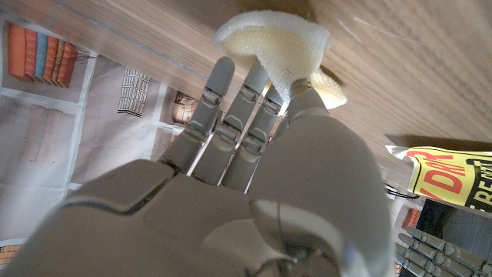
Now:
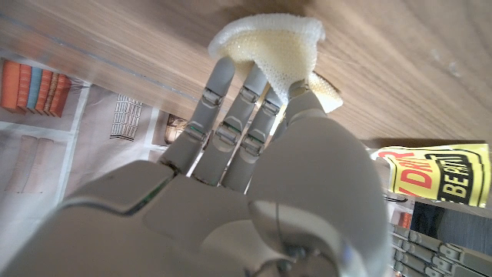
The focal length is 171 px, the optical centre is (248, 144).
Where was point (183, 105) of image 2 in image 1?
[191, 83]
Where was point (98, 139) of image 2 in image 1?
[106, 113]
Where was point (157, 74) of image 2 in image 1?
[163, 46]
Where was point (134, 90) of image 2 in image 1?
[140, 63]
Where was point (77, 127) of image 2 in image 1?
[85, 99]
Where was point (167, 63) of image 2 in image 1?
[174, 33]
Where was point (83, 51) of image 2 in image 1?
[85, 17]
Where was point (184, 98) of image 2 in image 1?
[192, 75]
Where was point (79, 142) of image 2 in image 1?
[87, 115]
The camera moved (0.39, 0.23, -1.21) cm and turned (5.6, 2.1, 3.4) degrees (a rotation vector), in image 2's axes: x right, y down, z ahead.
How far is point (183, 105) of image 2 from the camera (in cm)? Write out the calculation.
In image 1: (191, 83)
Lens distortion: small, but non-square pixels can throw off triangulation
Depth by eye ≈ 31.1 cm
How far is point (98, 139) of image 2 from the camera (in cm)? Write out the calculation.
In image 1: (106, 113)
Lens distortion: small
Corrected for the turn = (106, 113) rotated by (-5.6, -2.1, -3.4) degrees = (96, 138)
Parallax in x = 96 - 98 = -2 px, too small to triangulate
Depth by eye ≈ 45.2 cm
